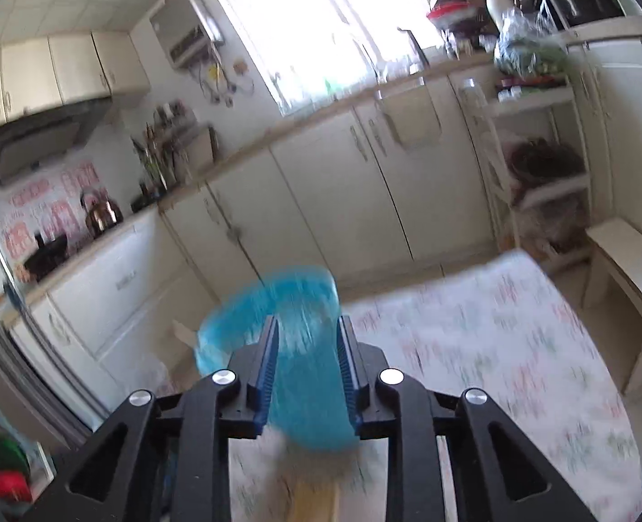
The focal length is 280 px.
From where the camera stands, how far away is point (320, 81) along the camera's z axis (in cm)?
134.8

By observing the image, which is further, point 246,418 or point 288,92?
point 288,92

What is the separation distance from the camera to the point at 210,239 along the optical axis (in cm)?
134.5

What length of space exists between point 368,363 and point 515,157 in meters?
1.011

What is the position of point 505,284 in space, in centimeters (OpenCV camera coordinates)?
(26.0, 3.4, 32.8)

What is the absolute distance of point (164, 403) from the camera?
0.067m

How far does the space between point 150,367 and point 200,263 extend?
72.5 cm

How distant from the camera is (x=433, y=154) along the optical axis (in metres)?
0.904

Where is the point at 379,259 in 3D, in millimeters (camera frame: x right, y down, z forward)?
(253, -7, 1191)

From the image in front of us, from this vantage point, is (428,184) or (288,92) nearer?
(428,184)

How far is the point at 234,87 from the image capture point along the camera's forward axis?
55.17 inches

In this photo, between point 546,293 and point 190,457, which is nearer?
point 190,457

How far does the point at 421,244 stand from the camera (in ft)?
3.617

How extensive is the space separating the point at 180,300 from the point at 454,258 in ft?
4.423

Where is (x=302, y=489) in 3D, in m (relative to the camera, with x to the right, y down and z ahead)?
(-0.015, 0.233, 0.213)

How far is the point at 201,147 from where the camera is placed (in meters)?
1.563

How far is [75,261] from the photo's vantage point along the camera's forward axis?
2.698 feet

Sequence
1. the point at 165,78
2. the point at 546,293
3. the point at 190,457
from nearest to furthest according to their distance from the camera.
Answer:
1. the point at 190,457
2. the point at 546,293
3. the point at 165,78

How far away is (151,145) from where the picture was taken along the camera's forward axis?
1.570 meters

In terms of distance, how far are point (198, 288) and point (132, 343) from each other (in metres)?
0.532

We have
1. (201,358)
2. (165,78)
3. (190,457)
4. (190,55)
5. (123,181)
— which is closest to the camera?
(190,457)

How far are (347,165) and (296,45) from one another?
0.960 metres

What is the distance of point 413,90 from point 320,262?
2.708 ft
